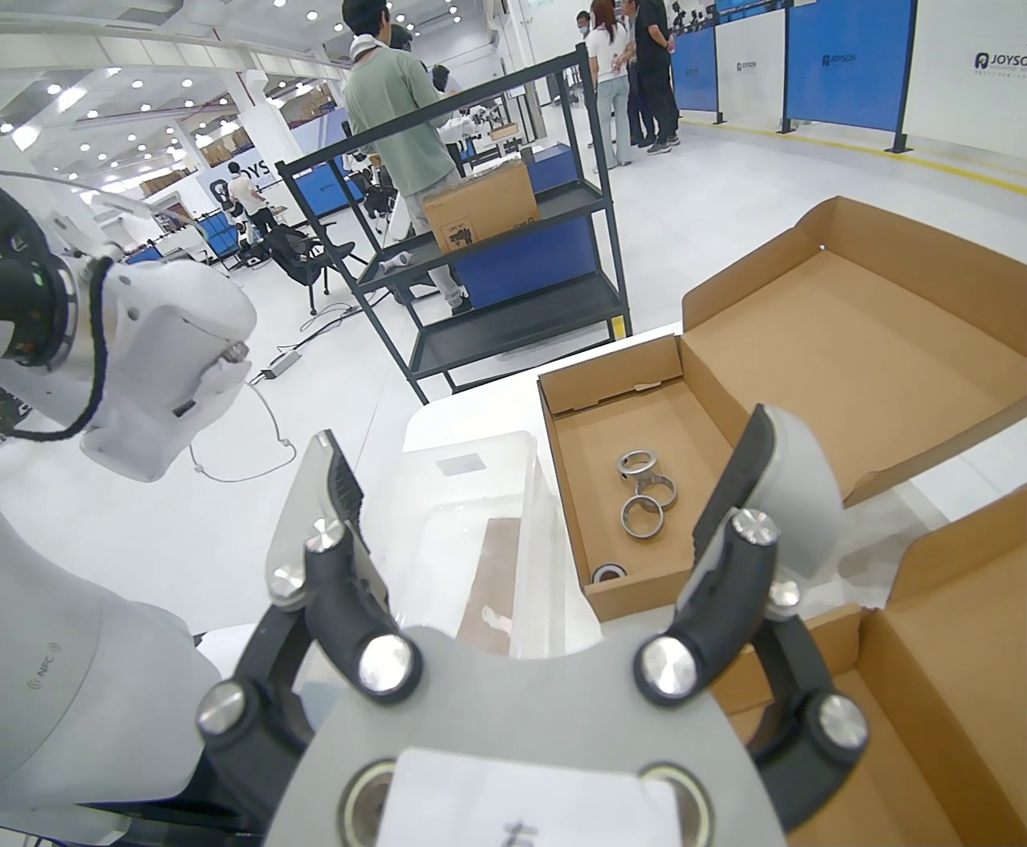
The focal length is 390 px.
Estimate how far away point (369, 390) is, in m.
2.326
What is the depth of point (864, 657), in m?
0.269
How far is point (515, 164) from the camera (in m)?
1.075
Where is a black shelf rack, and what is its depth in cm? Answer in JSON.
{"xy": [582, 301], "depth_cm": 147.4}
